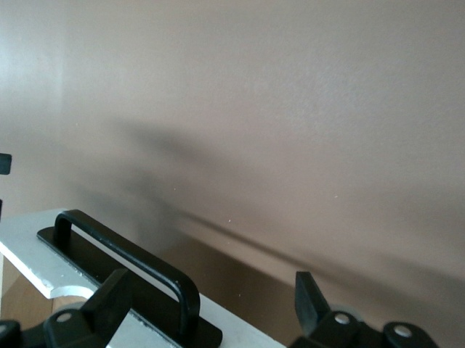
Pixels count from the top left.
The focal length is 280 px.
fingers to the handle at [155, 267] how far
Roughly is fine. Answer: 5 centimetres.
